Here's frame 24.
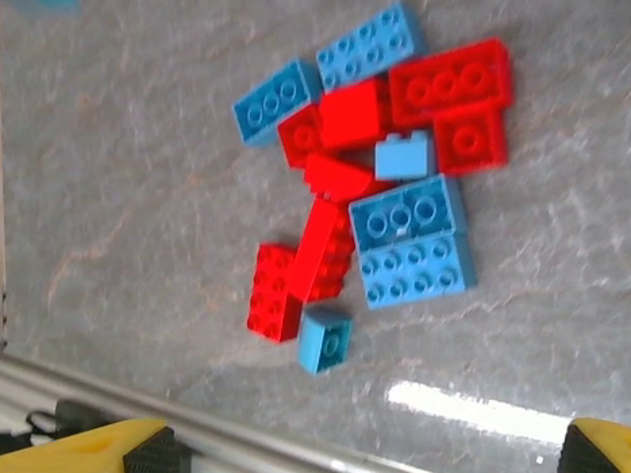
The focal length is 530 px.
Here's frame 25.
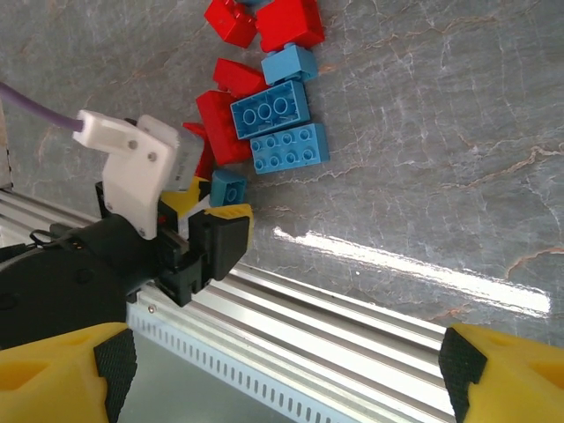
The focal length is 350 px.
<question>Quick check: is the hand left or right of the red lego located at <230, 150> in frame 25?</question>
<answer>Right.</answer>
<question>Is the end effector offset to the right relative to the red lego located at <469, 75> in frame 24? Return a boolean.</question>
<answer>False</answer>
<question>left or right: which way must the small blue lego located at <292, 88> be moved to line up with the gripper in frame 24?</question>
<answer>Right.</answer>
